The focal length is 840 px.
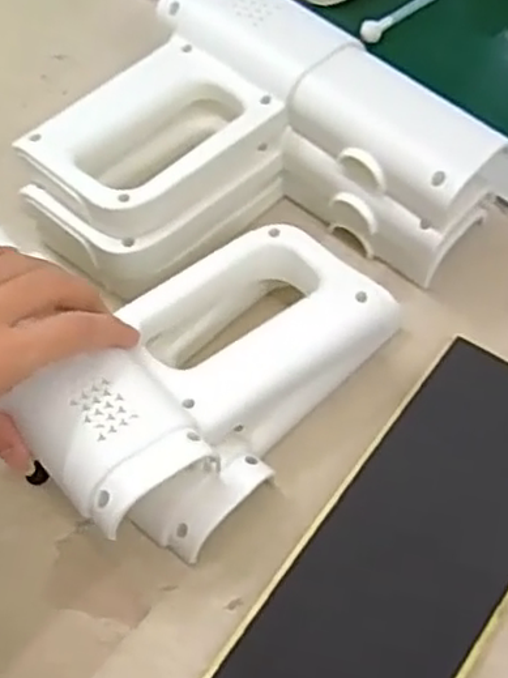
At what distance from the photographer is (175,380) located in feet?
1.33

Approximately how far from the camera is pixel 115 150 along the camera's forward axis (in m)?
0.47

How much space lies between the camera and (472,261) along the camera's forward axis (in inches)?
19.81

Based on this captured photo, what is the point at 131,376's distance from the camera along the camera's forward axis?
39.8 cm

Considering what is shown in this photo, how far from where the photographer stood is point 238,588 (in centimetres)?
41.3

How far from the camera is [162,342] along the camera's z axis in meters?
0.45

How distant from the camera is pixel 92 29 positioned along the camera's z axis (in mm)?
612

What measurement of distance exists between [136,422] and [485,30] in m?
0.43

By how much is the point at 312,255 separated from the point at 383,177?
0.184 ft

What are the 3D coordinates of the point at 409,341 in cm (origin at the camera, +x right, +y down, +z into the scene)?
(8.7, 0.3, 47.7)

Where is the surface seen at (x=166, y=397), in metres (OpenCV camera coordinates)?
(-0.042, 0.029, 0.397)

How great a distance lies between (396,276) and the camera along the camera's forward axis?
499 mm

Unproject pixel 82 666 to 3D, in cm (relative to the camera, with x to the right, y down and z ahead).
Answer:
(-8.4, 16.0, 39.9)

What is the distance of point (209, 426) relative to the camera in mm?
400
